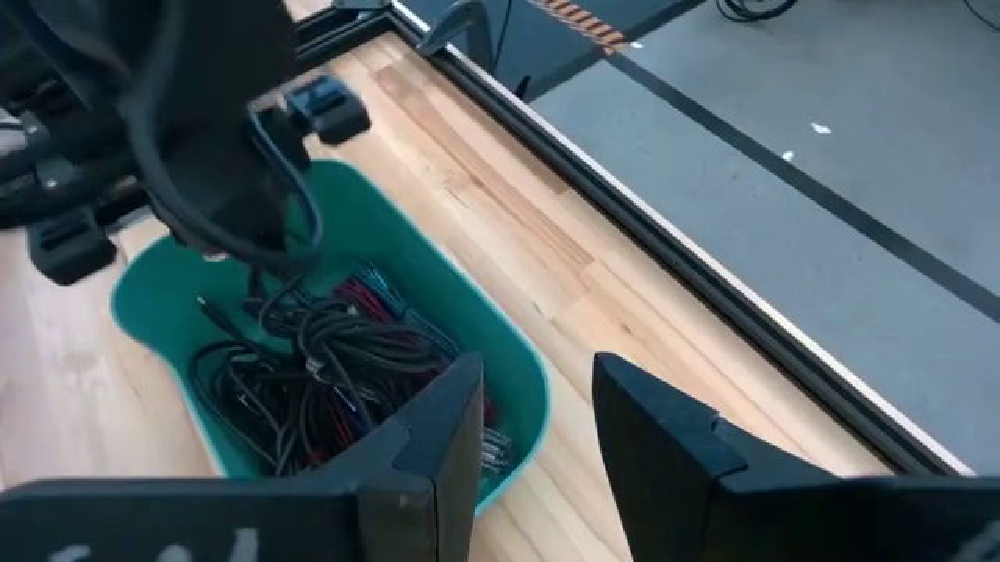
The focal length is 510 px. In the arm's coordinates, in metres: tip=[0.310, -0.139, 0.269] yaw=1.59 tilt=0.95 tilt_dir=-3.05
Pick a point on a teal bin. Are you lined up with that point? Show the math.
Teal bin: pixel (372, 234)
Going straight down, the gripper lands at: (555, 540)
Offset right in the image ≈ -0.133 m
Offset up in the image ≈ 0.213 m
Image right, in the arm's axes = (cos(yaw), sin(yaw)) = (cos(1.59), sin(1.59)) = (-0.019, 1.000)
Image up, in the arm's axes = (-sin(yaw), cos(yaw)) = (-1.000, -0.019)
Move = offset right × image right + offset up × image up = -0.133 × (-0.019, 1.000) + 0.213 × (-1.000, -0.019) = (-0.210, -0.137) m
Target = tip + move = (0.310, -0.139) + (-0.210, -0.137) = (0.100, -0.276) m
Length of the move = √((-0.210)² + (-0.137)²) = 0.251 m
Lined up (within 0.02 m)? 0.251 ≥ 0.02, so no
